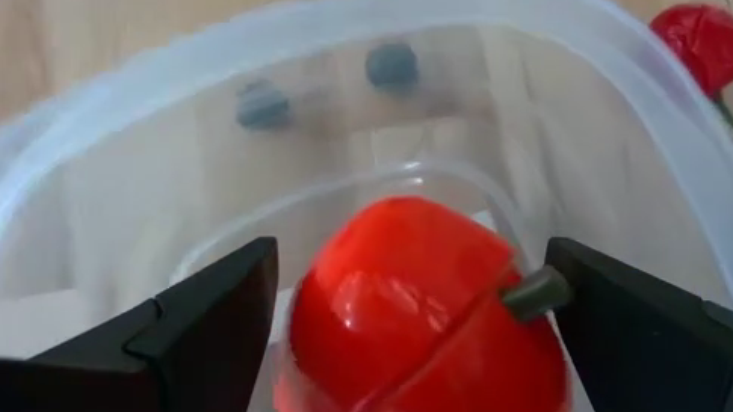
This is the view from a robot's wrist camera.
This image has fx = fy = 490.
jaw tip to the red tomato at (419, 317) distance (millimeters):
31
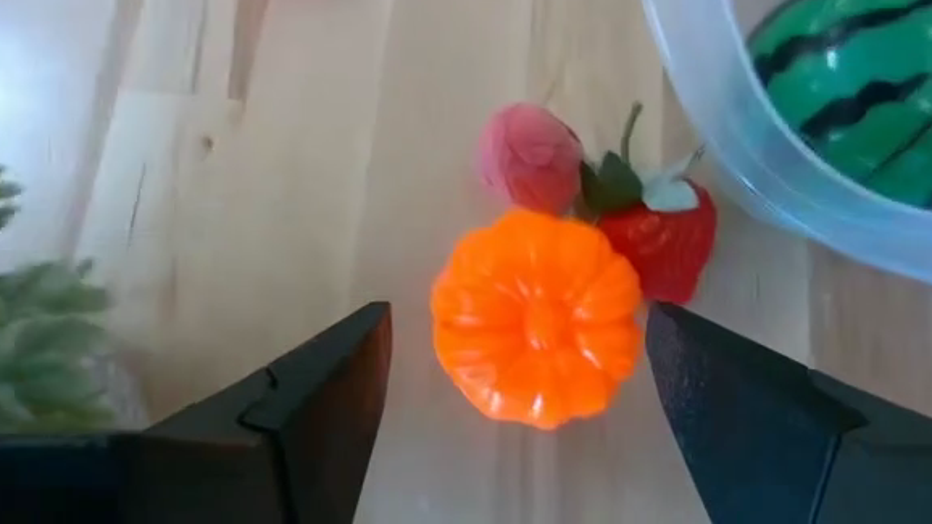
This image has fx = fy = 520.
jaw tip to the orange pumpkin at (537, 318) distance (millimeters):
10
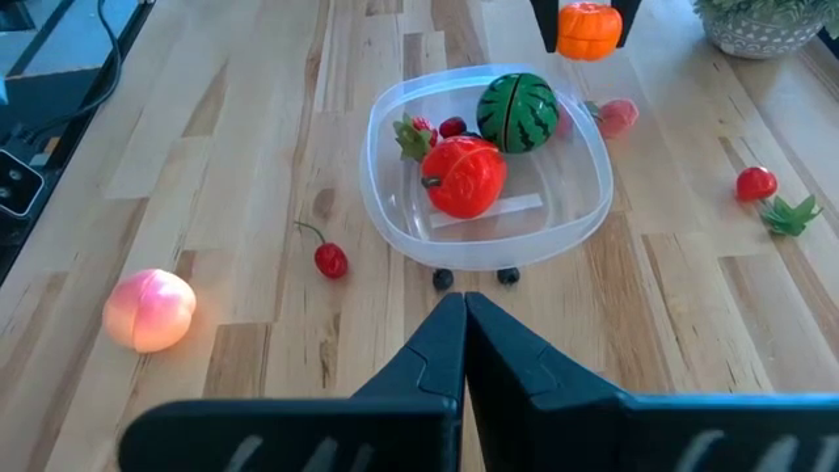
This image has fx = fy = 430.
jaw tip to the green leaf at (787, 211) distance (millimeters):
326
